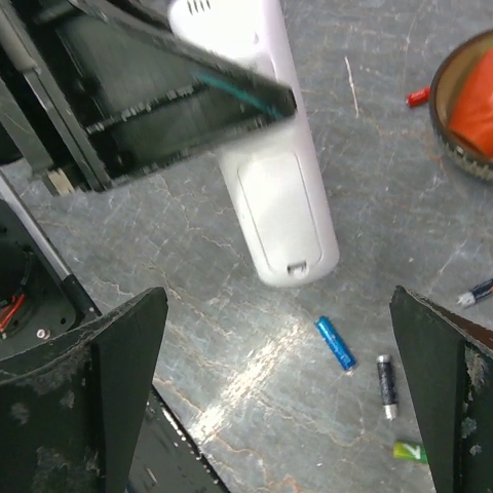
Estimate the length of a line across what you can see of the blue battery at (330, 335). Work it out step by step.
Real span ≈ 4.3 cm
Endpoints: (319, 318), (352, 368)
Apparent span = sqrt((352 - 319)^2 + (368 - 318)^2) = 60 px
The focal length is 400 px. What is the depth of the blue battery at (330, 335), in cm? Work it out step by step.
Depth = focal length * real span / apparent span = 400 * 4.3 / 60 = 28.7 cm
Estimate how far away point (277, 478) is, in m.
0.286
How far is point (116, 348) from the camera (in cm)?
10.5
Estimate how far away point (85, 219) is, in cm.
41.1
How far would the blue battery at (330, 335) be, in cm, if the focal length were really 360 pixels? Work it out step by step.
Depth = focal length * real span / apparent span = 360 * 4.3 / 60 = 25.8 cm
